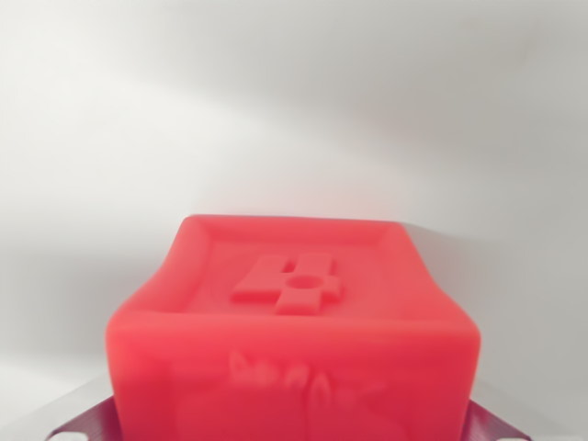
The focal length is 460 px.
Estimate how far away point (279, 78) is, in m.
0.11
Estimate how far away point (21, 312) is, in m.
0.12
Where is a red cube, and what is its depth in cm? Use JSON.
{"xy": [274, 328], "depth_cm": 6.9}
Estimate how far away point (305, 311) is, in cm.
7.6
